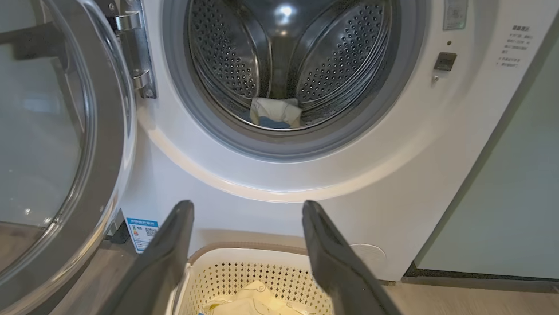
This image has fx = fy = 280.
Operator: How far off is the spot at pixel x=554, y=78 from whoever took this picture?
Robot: about 373mm
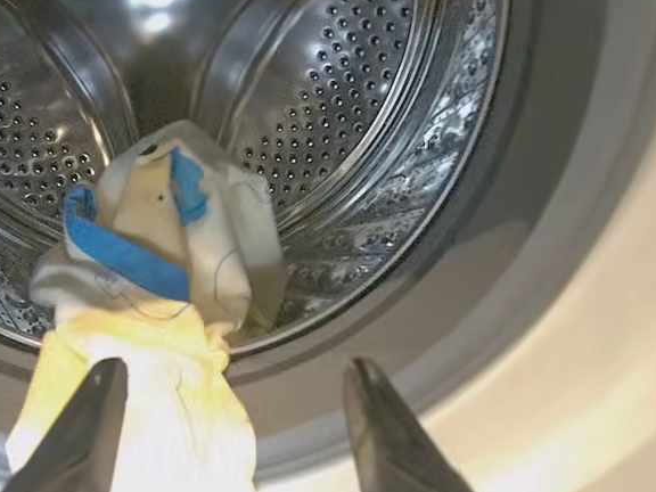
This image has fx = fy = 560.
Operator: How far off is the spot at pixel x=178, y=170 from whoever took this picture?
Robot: about 324mm
